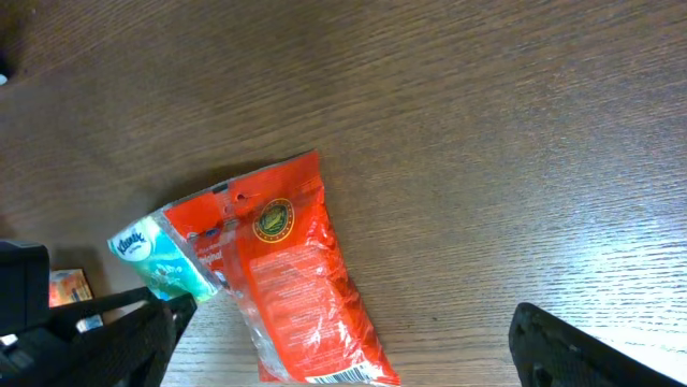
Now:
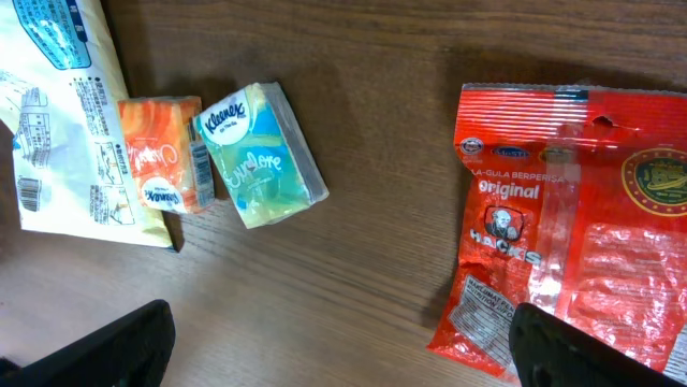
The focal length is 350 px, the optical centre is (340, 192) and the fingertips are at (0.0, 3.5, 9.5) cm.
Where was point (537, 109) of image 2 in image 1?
[208, 204]
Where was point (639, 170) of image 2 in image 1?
[260, 219]
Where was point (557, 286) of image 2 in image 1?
[256, 306]
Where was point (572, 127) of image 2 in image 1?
[229, 206]
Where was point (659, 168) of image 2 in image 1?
[269, 214]
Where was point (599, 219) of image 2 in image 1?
[251, 257]
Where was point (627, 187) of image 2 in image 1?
[256, 232]
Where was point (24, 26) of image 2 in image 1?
out of view
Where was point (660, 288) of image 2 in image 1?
[304, 283]
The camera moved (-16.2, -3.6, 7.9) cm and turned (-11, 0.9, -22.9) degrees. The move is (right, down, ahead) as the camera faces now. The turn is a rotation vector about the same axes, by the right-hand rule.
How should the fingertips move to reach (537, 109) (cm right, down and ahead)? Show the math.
In image 1: (208, 204)
Lens distortion: small
With the camera's turn undone = (208, 204) rotated by (11, -0.9, 22.9) degrees = (218, 82)
Shift in x = 218 − 537 = -319 px
Pixels from centre = 218 − 340 = -122 px
Depth = (focal length × move right − pixels from centre × move ahead) ÷ shift = (350 × (-16.2) − (-122) × 7.9) ÷ (-319) = (-5670 − (-963.8)) ÷ (-319) = -4706.2 ÷ (-319) = 14.8 cm
Right of the camera = (x − centre x) × depth ÷ focal length = (537 − 340) × 14.8 ÷ 350 = 8.3 cm
Down from the camera = (y − centre y) × depth ÷ focal length = (109 − 192) × 14.8 ÷ 350 = -3.5 cm
From the fingertips = (right, down, depth) − fingertips = (8.3, -3.5, 14.8) − (0.0, 3.5, 9.5) = (8.3, -7.0, 5.3) cm
Would closing now pinch that exact spot? no
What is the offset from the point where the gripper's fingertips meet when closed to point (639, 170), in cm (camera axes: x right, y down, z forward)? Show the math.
In image 1: (260, 219)
Lens distortion: small
With the camera's turn undone = (260, 219) rotated by (11, -0.9, 22.9) degrees = (262, 118)
Shift in x = 262 − 639 = -377 px
Pixels from centre = 262 − 340 = -78 px
Depth = (focal length × move right − pixels from centre × move ahead) ÷ shift = (350 × (-16.2) − (-78) × 7.9) ÷ (-377) = (-5670 − (-616.2)) ÷ (-377) = -5053.8 ÷ (-377) = 13.4 cm
Right of the camera ≈ 11.6 cm
Down from the camera ≈ -0.8 cm
From the fingertips = (right, down, depth) − fingertips = (11.6, -0.8, 13.4) − (0.0, 3.5, 9.5) = (11.6, -4.3, 3.9) cm
Would closing now pinch that exact spot? no
